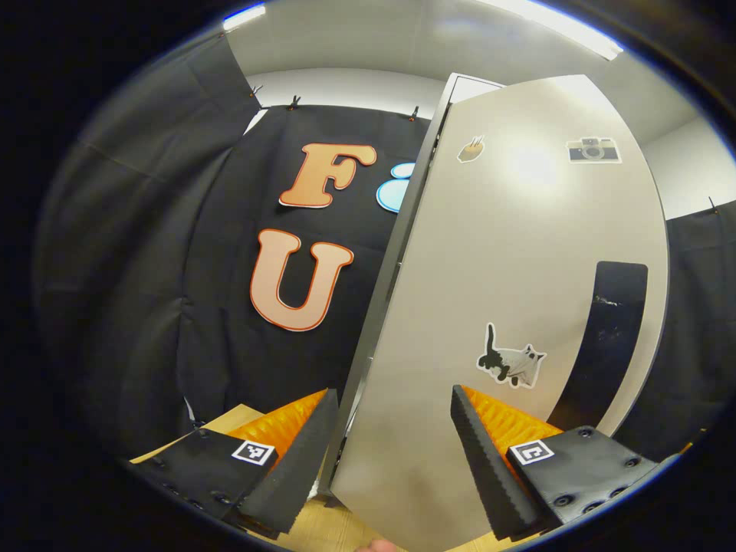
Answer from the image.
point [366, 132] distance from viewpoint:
83.4 cm.
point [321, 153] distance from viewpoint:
81.0 cm.
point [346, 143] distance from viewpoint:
82.5 cm.
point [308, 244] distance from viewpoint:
77.1 cm.
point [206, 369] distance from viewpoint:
72.2 cm.
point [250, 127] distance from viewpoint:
83.5 cm.
